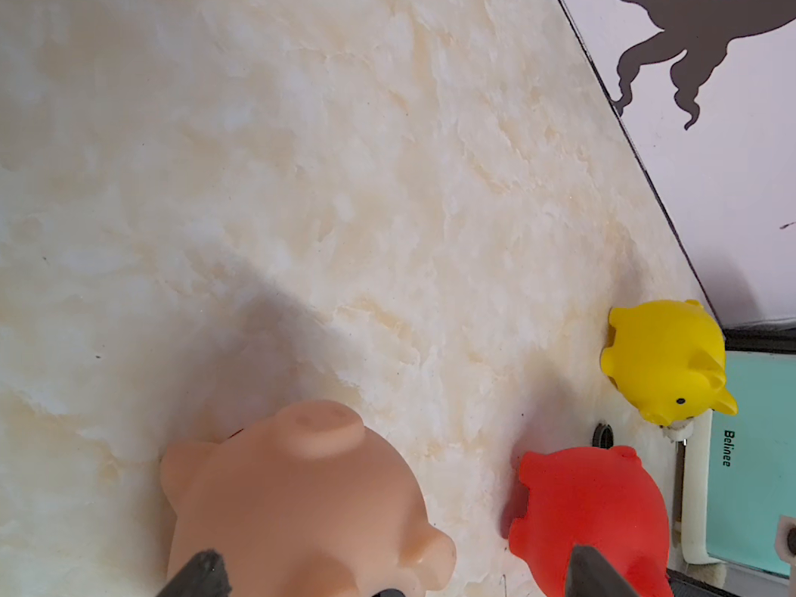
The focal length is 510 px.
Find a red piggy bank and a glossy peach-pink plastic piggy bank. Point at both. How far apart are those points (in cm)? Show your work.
Red piggy bank: at (593, 502), depth: about 35.4 cm
Glossy peach-pink plastic piggy bank: at (301, 498), depth: about 17.3 cm
Difference in the image plane: about 18.6 cm
Depth difference = 35.4 - 17.3 = 18.1 cm
Distance = sqrt(difference in the image plane^2 + depth difference^2) = sqrt(18.6^2 + 18.1^2) = 26.0 cm
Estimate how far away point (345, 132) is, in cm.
30.2
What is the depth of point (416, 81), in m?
0.346
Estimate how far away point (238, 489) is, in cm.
17.8
